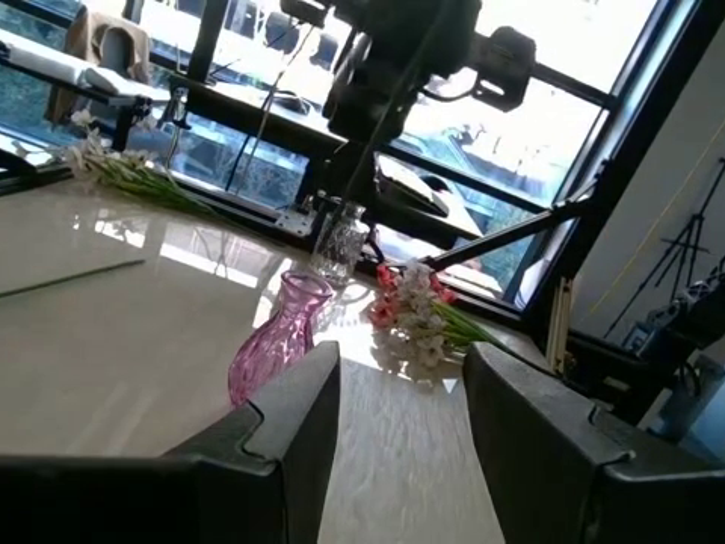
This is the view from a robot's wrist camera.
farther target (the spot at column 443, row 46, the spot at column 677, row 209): The spot at column 677, row 209
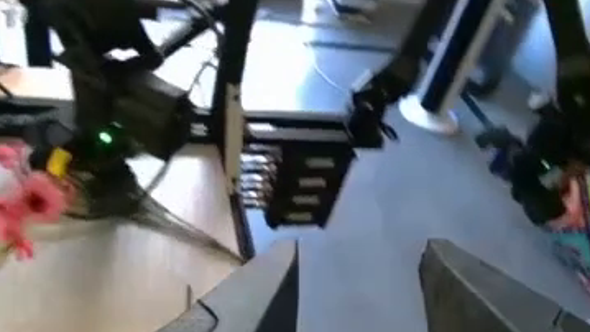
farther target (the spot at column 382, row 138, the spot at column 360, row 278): The spot at column 360, row 278
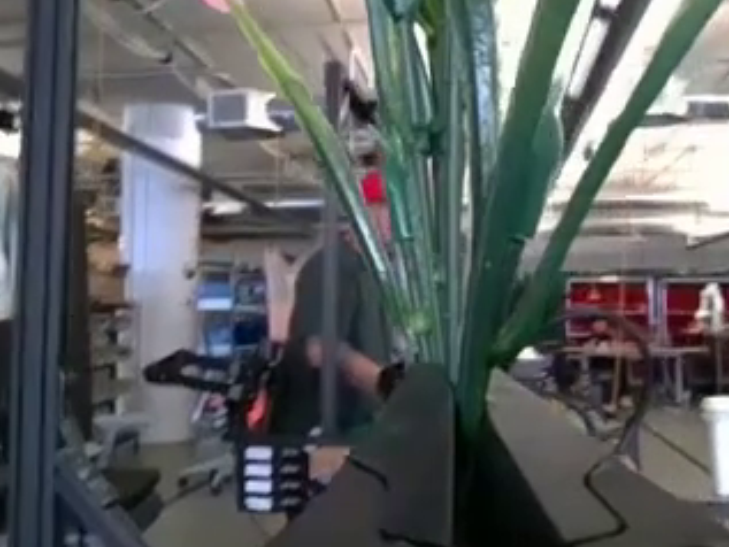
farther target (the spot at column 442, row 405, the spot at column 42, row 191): The spot at column 42, row 191
